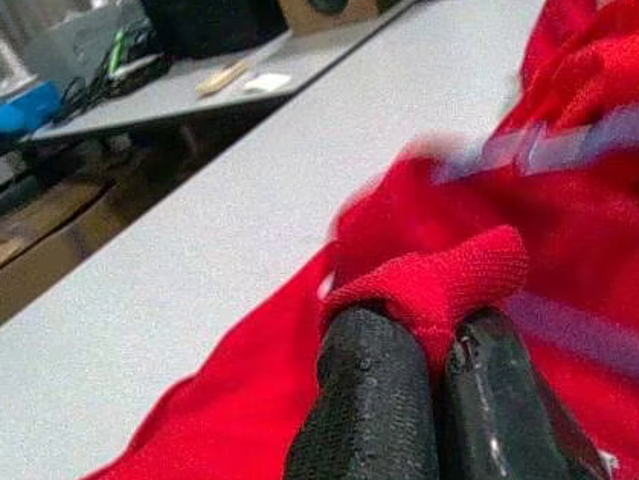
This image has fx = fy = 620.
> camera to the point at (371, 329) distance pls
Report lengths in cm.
Around 7.4 cm
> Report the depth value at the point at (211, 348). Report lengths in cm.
Around 42.0 cm
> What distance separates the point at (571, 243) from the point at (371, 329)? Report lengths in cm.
Around 16.8 cm
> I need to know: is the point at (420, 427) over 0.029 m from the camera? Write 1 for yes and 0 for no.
1
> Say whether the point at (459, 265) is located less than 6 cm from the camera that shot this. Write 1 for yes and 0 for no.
0
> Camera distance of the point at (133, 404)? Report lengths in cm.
Around 39.5 cm
